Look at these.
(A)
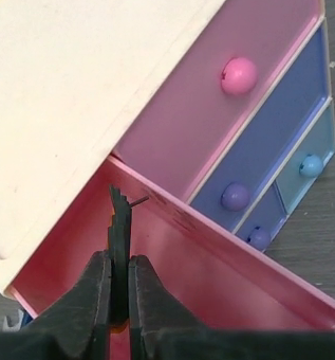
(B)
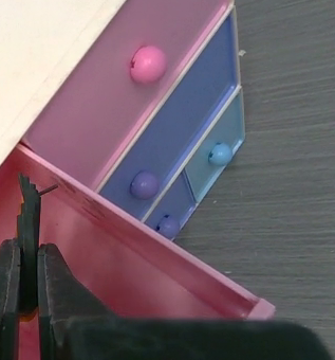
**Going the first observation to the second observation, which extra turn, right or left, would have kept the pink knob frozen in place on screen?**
Left.

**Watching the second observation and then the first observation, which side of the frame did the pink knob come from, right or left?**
Left.

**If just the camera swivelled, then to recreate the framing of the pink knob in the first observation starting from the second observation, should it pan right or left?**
Left.

